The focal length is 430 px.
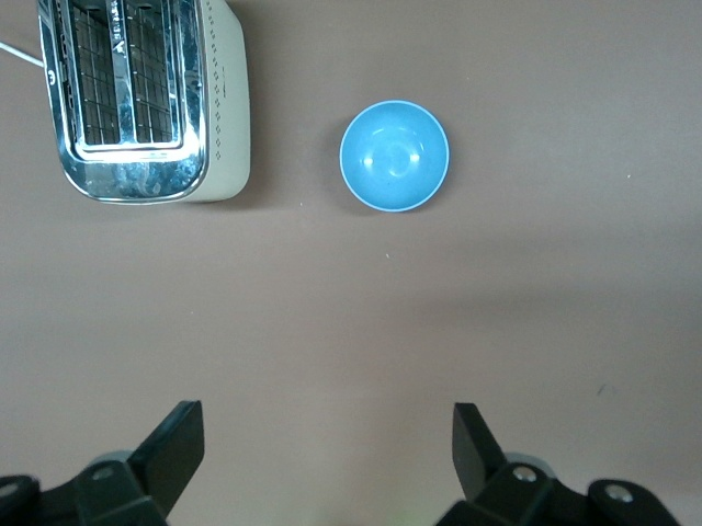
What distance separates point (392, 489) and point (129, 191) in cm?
55.8

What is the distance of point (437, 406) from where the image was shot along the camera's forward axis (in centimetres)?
63.2

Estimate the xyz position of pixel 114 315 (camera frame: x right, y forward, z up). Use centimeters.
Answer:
(-35.6, 62.6, -7.0)

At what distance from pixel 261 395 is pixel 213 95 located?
423mm

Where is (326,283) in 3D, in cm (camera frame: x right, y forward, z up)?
(-4.0, 61.1, -2.2)

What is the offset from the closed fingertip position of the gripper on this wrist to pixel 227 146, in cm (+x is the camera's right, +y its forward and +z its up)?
(-13.0, 30.4, 19.7)

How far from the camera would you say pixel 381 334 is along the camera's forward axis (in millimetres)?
619

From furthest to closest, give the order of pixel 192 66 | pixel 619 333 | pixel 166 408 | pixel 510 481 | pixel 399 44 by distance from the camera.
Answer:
pixel 166 408 > pixel 619 333 > pixel 399 44 > pixel 192 66 > pixel 510 481

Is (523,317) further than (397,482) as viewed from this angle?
No

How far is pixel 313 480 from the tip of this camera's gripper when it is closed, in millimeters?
564

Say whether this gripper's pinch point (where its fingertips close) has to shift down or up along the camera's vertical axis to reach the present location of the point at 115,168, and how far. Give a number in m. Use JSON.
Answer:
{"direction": "up", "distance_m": 0.160}

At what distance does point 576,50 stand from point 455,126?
0.18 m

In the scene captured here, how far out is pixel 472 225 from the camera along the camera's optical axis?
592 mm

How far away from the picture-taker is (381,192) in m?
0.56

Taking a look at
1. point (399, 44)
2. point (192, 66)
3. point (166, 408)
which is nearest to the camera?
point (192, 66)

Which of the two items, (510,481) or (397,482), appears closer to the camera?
(510,481)

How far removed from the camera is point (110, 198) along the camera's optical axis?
0.42 metres

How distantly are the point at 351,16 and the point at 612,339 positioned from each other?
57.7 cm

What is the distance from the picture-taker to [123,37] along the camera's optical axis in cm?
39.9

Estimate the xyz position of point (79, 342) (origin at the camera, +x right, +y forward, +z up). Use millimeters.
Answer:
(-414, 635, -113)

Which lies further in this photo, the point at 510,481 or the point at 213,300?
the point at 213,300

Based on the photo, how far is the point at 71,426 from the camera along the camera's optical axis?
0.66 meters

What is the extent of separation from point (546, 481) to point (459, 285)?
1.680ft

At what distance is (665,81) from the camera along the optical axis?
55.4cm

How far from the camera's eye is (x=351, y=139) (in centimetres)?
54.8

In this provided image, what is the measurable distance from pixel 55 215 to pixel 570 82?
73.8 cm

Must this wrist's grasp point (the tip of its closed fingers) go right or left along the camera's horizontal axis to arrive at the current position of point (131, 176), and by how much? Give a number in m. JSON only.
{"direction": "left", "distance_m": 0.210}
